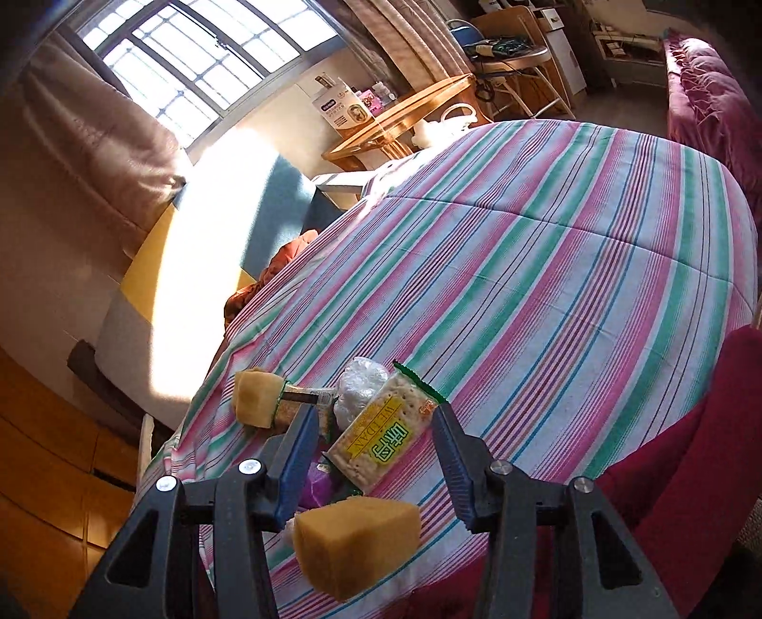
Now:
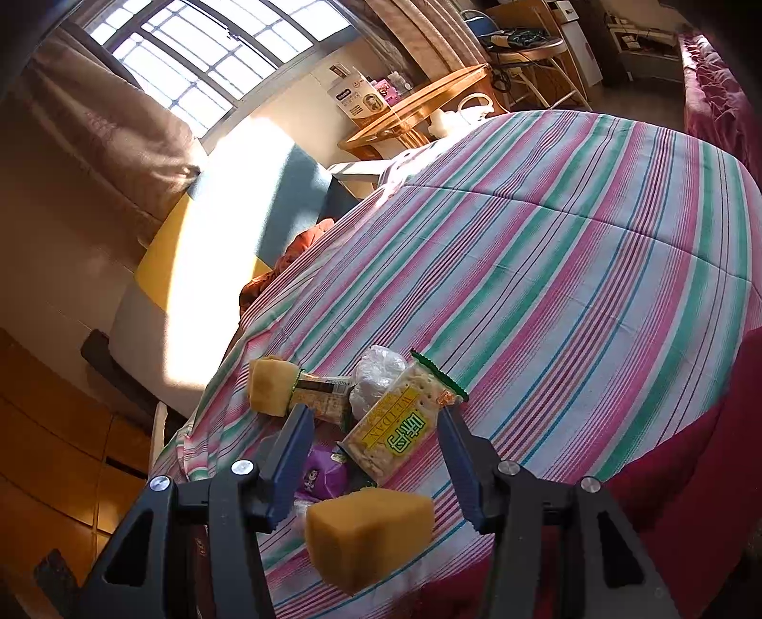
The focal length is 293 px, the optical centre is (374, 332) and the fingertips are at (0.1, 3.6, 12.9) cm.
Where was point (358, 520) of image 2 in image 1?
[347, 527]
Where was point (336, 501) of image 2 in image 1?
[324, 509]
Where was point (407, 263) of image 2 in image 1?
[390, 274]
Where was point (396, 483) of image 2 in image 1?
[381, 491]
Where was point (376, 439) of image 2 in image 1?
[361, 449]
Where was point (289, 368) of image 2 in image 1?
[274, 380]
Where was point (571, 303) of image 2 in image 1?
[551, 311]
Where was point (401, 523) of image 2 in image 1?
[389, 530]
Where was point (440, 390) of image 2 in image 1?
[422, 400]
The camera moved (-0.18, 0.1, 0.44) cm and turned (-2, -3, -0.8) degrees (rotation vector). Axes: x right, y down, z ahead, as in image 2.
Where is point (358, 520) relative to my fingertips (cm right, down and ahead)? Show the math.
Same point in image 1: (347, 527)
Lens distortion: too large to triangulate
Depth by eye ≈ 13.3 cm
Right of the camera ≈ -0.8 cm
Down from the camera ≈ 10.0 cm
Offset = (right, down, depth) - fingertips = (-0.8, 10.0, 13.3) - (0.1, 3.6, 12.9) = (-0.9, 6.4, 0.4) cm
Between the fingers? no
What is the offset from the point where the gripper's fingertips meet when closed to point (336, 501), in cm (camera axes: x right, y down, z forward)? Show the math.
Same point in image 1: (324, 509)
Lens distortion: too large to triangulate
Depth by eye ≈ 15.0 cm
Right of the camera ≈ -2.2 cm
Down from the camera ≈ 9.9 cm
Offset = (right, down, depth) - fingertips = (-2.2, 9.9, 15.0) - (0.1, 3.6, 12.9) = (-2.3, 6.3, 2.1) cm
Between the fingers? no
